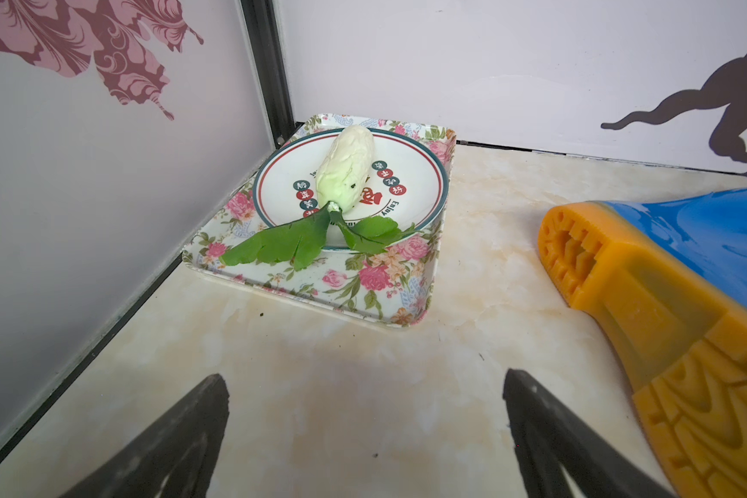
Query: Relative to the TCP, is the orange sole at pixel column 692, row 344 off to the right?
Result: yep
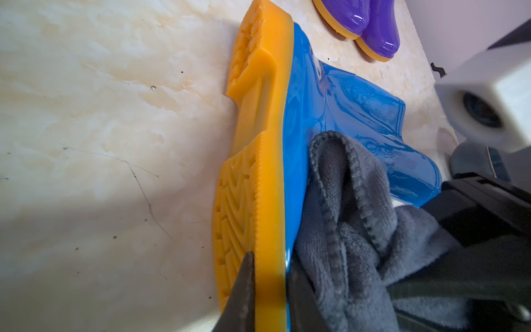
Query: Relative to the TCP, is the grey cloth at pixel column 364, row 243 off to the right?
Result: yep
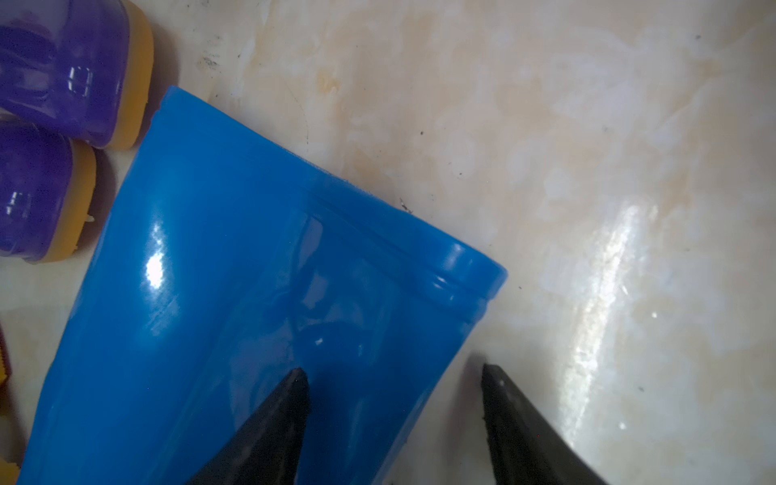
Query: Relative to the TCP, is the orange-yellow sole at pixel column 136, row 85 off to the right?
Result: nope
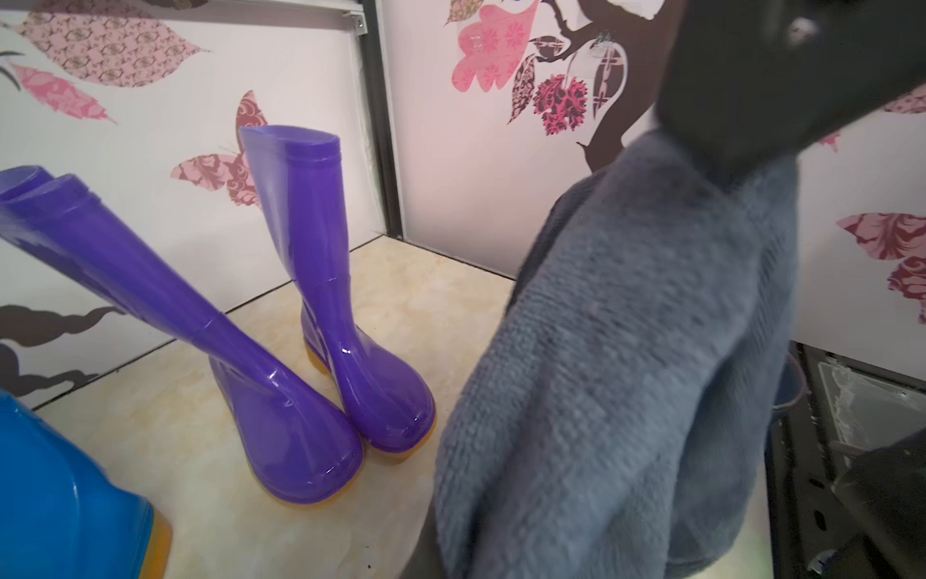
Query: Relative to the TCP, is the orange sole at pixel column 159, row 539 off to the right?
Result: nope
